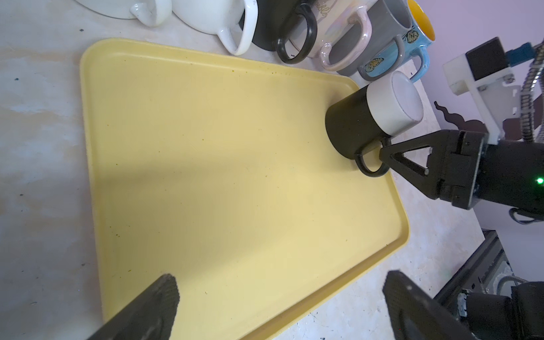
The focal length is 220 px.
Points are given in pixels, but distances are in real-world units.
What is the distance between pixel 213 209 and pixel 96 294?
0.096 metres

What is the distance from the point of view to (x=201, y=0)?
22.5 centimetres

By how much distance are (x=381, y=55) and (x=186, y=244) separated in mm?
417

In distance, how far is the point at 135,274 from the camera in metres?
0.172

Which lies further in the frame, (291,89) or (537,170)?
(291,89)

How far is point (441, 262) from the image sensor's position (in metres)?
0.394

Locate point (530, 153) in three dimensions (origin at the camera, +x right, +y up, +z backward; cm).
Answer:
(21.9, 1.3, -17.8)

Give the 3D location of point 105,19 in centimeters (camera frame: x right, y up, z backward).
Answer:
(-15.8, 13.4, -21.2)

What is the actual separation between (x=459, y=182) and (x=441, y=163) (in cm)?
2.4

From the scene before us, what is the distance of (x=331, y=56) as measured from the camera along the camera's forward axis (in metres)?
0.351

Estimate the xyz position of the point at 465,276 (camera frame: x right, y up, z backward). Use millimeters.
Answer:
(369, -190, -418)

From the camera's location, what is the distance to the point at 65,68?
0.185 metres

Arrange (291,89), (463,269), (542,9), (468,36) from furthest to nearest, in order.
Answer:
(468,36) > (542,9) > (463,269) > (291,89)

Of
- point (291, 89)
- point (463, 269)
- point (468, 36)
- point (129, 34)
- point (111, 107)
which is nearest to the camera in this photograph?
point (111, 107)

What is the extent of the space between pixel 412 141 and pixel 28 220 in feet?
1.102

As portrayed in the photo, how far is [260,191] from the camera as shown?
0.244 meters

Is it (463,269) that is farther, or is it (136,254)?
(463,269)

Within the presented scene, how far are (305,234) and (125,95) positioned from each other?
0.222 meters

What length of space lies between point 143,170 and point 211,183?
2.29 inches

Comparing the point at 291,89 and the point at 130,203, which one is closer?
the point at 130,203

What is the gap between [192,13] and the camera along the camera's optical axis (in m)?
0.239

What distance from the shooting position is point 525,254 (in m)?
0.527

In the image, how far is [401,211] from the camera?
13.99 inches
